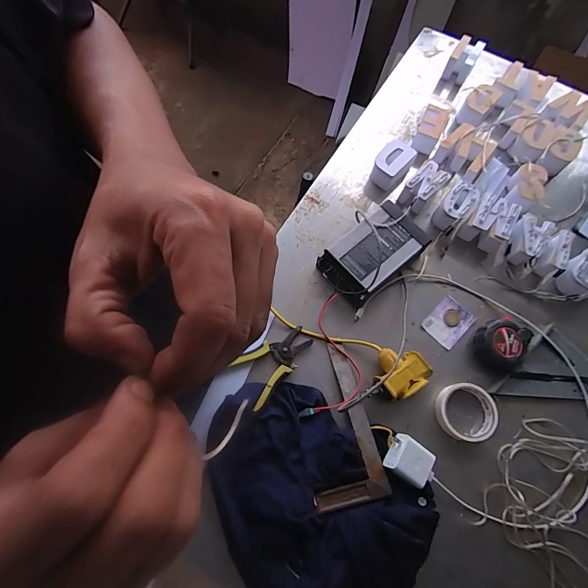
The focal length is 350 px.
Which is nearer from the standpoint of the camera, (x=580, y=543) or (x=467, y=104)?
(x=580, y=543)

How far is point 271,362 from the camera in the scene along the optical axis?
0.574 meters

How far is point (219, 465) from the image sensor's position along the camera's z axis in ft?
1.633

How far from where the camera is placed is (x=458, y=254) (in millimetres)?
694

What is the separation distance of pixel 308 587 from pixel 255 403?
25.7 centimetres

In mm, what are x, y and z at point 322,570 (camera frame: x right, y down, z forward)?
(39, 385, 460)

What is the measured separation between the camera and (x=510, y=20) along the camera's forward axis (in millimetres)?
1403

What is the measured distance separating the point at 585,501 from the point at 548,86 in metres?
0.849

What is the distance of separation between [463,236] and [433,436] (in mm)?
383

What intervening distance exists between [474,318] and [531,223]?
0.207 meters

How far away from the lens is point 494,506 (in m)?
0.529

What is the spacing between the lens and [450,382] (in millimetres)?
591

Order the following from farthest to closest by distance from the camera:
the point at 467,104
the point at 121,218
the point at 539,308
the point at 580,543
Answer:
the point at 467,104 → the point at 539,308 → the point at 580,543 → the point at 121,218

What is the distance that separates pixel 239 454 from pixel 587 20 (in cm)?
174.4

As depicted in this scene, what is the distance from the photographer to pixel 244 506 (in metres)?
0.473

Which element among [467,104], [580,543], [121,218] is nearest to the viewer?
[121,218]

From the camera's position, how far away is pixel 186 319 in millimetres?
121

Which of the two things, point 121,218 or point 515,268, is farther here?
point 515,268

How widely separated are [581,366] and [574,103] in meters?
0.566

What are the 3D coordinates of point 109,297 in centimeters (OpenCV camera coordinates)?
(-7.2, 0.2, 13.4)

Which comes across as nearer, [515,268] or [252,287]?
[252,287]

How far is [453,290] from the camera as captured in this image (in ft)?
2.159

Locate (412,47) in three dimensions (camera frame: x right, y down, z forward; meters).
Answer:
(0.287, -0.594, 0.895)
